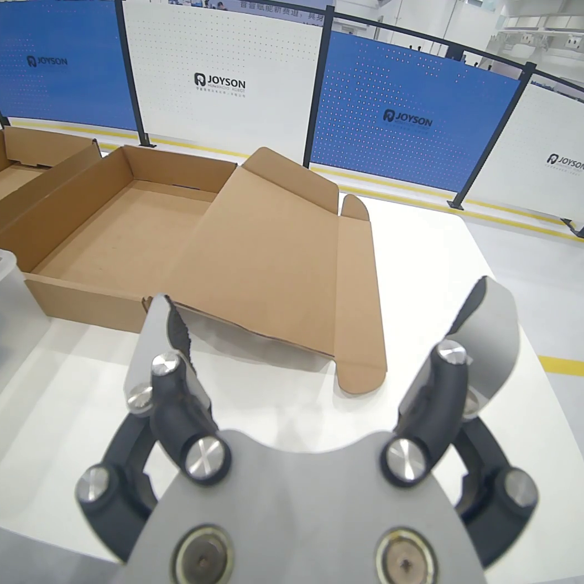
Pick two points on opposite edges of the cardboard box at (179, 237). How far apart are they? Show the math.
Actual size ≈ 48.1 cm
Endpoints: (38, 201), (377, 288)
Apparent size = sqrt((377 - 38)^2 + (288 - 201)^2) = 350 px
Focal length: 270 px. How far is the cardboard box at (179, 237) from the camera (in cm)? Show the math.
Distance from the camera = focal length * actual size / apparent size = 270 * 48.1 / 350 = 37.1 cm
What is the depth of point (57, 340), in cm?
27.0
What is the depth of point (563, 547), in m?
0.209
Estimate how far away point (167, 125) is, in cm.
223.9
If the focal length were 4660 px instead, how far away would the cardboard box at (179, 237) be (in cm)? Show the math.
Distance from the camera = focal length * actual size / apparent size = 4660 * 48.1 / 350 = 640.4 cm
